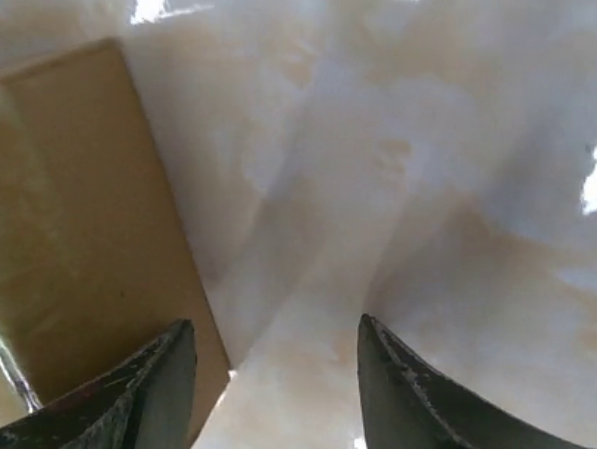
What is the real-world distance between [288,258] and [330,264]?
0.01 m

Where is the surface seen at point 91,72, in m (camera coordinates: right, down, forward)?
(-0.045, -0.033, 0.127)

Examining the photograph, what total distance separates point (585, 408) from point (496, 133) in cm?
7.5

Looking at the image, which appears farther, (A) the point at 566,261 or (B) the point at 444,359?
(B) the point at 444,359

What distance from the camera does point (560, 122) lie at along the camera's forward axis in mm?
114

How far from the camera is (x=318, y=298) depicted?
0.500 feet

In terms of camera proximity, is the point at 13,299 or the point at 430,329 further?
the point at 430,329

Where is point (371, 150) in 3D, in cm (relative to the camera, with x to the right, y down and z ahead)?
(1.6, -1.6, 12.9)

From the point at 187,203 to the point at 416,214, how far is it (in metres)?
0.06

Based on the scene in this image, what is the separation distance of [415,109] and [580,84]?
3.1 centimetres

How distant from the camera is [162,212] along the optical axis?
0.485ft

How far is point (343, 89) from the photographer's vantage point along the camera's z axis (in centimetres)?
12.5

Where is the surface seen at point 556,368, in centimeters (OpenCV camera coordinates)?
(6.3, 3.5, 13.9)

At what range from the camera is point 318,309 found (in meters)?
0.15

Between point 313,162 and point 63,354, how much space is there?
0.07m

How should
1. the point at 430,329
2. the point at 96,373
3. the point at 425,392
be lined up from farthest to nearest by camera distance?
the point at 430,329
the point at 96,373
the point at 425,392

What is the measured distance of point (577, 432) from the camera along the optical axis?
0.15 metres

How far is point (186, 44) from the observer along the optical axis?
0.432 ft

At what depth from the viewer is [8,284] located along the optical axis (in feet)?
0.35

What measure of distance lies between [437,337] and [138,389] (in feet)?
0.26

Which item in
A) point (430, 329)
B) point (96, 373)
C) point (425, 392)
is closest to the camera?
point (425, 392)

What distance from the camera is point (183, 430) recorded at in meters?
0.13

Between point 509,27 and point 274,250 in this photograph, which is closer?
point 509,27
